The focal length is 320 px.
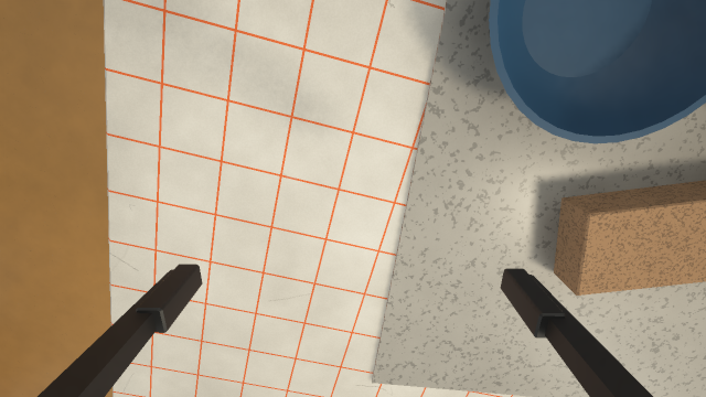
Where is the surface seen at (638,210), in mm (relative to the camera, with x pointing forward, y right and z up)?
(152, 134, -5)

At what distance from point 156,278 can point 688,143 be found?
0.981 ft

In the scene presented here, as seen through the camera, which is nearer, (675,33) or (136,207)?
(675,33)

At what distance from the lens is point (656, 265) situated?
163 millimetres

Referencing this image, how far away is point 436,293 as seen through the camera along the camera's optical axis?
0.644 ft

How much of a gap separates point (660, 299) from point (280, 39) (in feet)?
0.865

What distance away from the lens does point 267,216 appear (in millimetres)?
180

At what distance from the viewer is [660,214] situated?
153 mm

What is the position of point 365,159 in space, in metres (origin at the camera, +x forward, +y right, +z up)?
(0.168, 0.007, 0.020)

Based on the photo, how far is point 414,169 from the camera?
0.167 meters

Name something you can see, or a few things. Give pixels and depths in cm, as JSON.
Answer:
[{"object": "bowl", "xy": [601, 64], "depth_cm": 14.5}, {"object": "box", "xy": [632, 238], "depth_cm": 15.7}]

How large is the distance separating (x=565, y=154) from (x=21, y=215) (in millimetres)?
1344

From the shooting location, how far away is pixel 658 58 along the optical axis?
138 millimetres

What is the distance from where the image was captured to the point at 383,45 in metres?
0.148

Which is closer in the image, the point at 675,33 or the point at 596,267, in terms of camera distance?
the point at 675,33

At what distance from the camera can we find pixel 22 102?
2.742ft

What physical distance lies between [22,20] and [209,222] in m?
1.015

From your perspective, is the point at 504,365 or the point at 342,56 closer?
the point at 342,56
